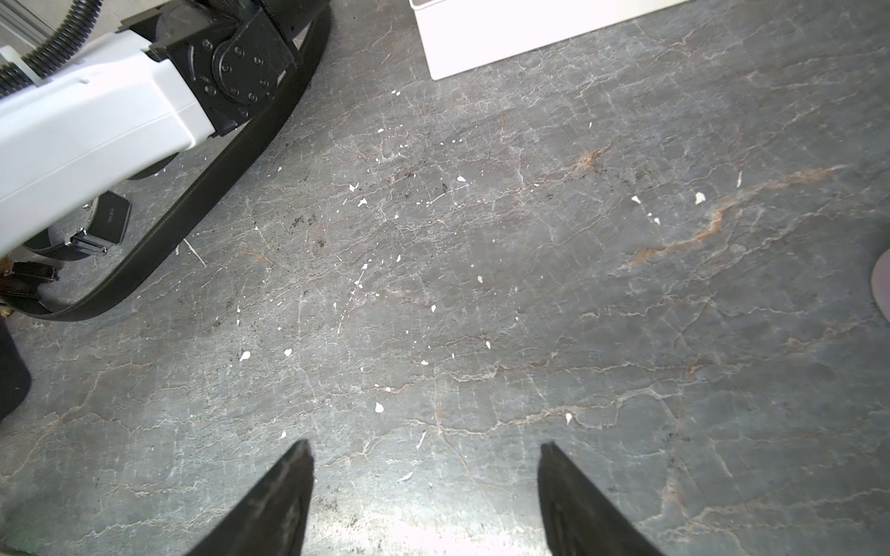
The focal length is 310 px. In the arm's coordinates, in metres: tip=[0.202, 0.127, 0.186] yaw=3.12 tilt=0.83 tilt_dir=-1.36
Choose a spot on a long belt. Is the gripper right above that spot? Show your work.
Long belt: pixel (217, 167)
Going straight down, the gripper lands at: (484, 419)
Error right in the picture ~ -0.305 m
Error up in the picture ~ 0.260 m
Picture right, in the arm's axes = (cos(yaw), sin(yaw)) = (cos(3.12), sin(3.12)) = (-1.000, 0.022)
Picture up, in the arm's axes = (-sin(yaw), cos(yaw)) = (-0.022, -1.000)
Move = error right * picture right + error up * picture up = -0.305 * (-1.000, 0.022) + 0.260 * (-0.022, -1.000) = (0.299, -0.267) m
New position = tip + move = (0.202, 0.127) + (0.299, -0.267) = (0.501, -0.140) m
Length of the move = sqrt(0.299**2 + (-0.267)**2) = 0.401 m
Lined up (within 0.02 m)? 0.401 >= 0.02, so no
